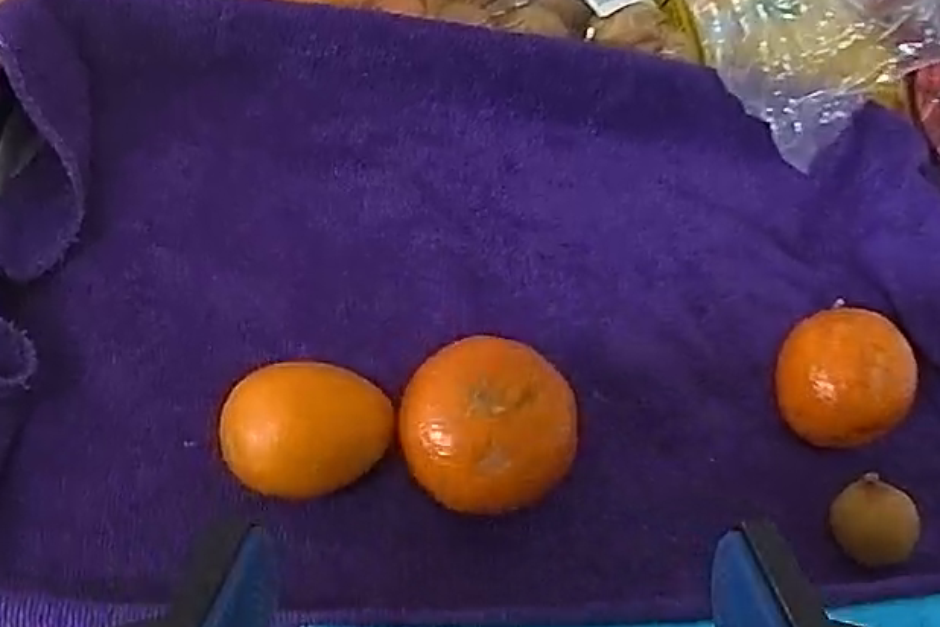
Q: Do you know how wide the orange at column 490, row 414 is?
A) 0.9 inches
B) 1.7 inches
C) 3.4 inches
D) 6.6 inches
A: B)
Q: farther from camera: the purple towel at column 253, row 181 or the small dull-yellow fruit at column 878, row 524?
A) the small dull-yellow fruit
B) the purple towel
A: B)
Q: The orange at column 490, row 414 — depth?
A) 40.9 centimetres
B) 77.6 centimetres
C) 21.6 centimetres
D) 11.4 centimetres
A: C)
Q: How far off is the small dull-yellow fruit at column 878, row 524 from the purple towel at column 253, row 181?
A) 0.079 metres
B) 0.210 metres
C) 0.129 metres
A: B)
